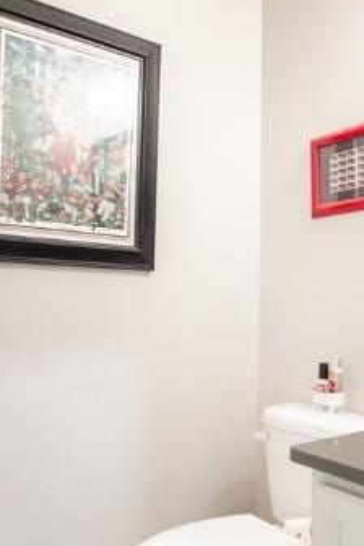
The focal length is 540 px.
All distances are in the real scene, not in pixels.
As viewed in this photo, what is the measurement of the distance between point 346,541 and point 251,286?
3.87 feet

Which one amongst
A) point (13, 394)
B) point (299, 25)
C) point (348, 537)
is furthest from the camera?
point (299, 25)

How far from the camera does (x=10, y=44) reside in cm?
157

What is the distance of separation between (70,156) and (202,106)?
55cm

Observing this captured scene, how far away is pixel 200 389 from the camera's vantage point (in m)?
1.89

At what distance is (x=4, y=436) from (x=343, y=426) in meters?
0.93

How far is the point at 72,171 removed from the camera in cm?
165

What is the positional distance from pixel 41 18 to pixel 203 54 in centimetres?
58

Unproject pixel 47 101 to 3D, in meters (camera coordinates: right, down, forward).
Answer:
(-0.36, -0.48, 1.62)

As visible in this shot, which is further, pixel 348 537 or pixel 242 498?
pixel 242 498

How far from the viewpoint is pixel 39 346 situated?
161cm

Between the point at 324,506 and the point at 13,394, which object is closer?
the point at 324,506

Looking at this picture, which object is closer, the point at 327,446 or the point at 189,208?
the point at 327,446

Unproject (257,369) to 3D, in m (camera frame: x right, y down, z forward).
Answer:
(0.29, 0.37, 2.02)

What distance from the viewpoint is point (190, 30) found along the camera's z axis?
1920 mm

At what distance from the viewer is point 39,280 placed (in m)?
1.62

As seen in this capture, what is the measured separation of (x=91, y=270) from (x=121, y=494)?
0.71m

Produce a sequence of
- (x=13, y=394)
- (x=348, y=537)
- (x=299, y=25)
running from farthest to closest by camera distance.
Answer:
(x=299, y=25) → (x=13, y=394) → (x=348, y=537)

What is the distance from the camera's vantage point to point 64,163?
5.37 ft

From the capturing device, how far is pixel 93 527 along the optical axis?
1.68 metres

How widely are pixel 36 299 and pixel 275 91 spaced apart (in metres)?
1.12

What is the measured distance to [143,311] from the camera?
1791mm

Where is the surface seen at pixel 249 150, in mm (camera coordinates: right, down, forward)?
(261, -454, 2032)
